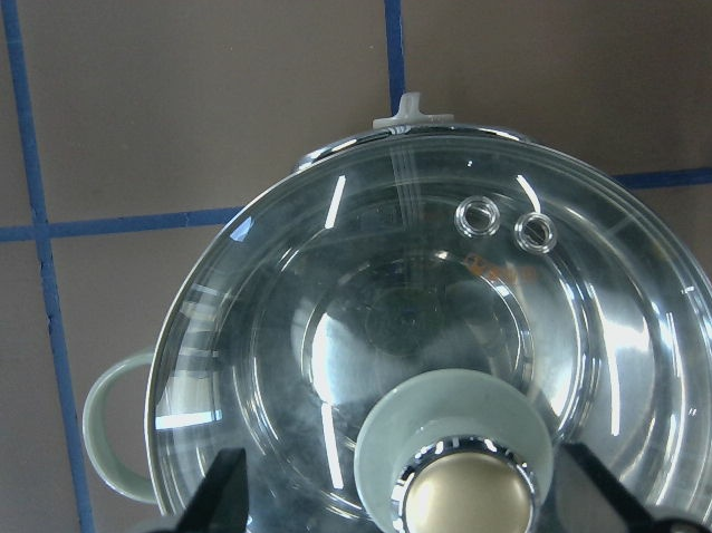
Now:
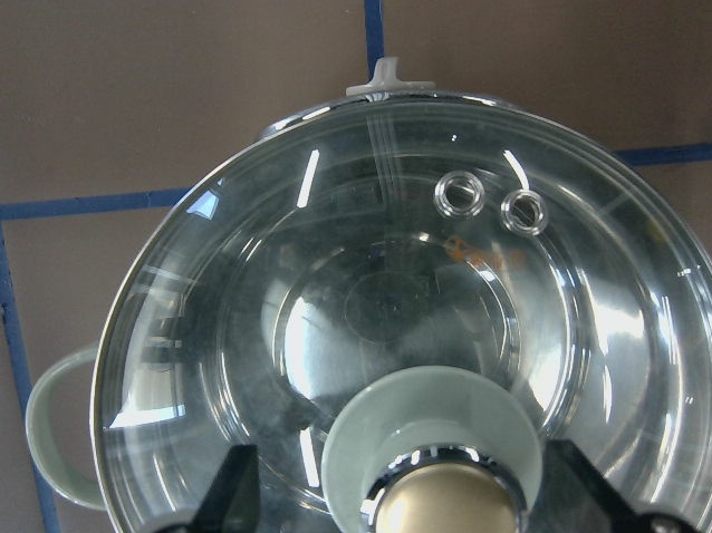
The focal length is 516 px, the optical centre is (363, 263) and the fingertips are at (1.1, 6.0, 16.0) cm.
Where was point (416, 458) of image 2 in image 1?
[440, 448]
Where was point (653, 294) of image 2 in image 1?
[657, 311]
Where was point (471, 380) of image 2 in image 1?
[489, 382]
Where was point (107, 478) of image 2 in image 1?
[159, 474]
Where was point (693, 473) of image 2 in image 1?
[694, 481]
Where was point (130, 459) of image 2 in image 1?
[177, 457]
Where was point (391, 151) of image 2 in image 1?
[411, 177]
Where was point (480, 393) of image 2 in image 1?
[497, 393]
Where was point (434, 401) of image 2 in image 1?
[455, 400]
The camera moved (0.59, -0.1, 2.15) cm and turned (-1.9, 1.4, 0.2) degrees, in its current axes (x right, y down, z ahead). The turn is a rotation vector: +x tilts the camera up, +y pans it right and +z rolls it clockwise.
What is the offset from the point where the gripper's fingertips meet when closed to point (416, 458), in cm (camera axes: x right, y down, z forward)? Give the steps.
Same point in image 1: (440, 448)
Lens distortion: small
Without the rotation = (440, 448) rotated by (1.9, -1.4, -0.2) degrees = (427, 428)
Shift in y = 428 - 458 = -30 px
Pixels from centre = 428 - 263 = 165 px
Depth = (focal length * move down - pixels from centre * move ahead) / shift = (516 * (-0.1) - 165 * 2.15) / (-30) = (-51.6 - 354.75) / (-30) = -406.35 / (-30) = 13.5 cm
Right of the camera = (x - centre x) * depth / focal length = (416 - 363) * 13.5 / 516 = 1.4 cm
Down from the camera = (y - centre y) * depth / focal length = (458 - 263) * 13.5 / 516 = 5.1 cm
Offset = (right, down, depth) - fingertips = (1.4, 5.1, 13.5) - (1.1, 6.0, 16.0) = (0.3, -0.9, -2.5) cm
Is that point where the fingertips would close? maybe
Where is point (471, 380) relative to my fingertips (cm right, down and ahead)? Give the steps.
Same point in image 1: (489, 382)
Lens distortion: small
Without the rotation = (489, 382) rotated by (1.9, -1.4, -0.2) degrees = (475, 363)
Shift in y = 363 - 380 = -17 px
Pixels from centre = 363 - 263 = 100 px
Depth = (focal length * move down - pixels from centre * move ahead) / shift = (516 * (-0.1) - 100 * 2.15) / (-17) = (-51.6 - 215) / (-17) = -266.6 / (-17) = 15.7 cm
Right of the camera = (x - centre x) * depth / focal length = (471 - 363) * 15.7 / 516 = 3.3 cm
Down from the camera = (y - centre y) * depth / focal length = (380 - 263) * 15.7 / 516 = 3.6 cm
Offset = (right, down, depth) - fingertips = (3.3, 3.6, 15.7) - (1.1, 6.0, 16.0) = (2.2, -2.4, -0.3) cm
Is that point where the fingertips would close? no
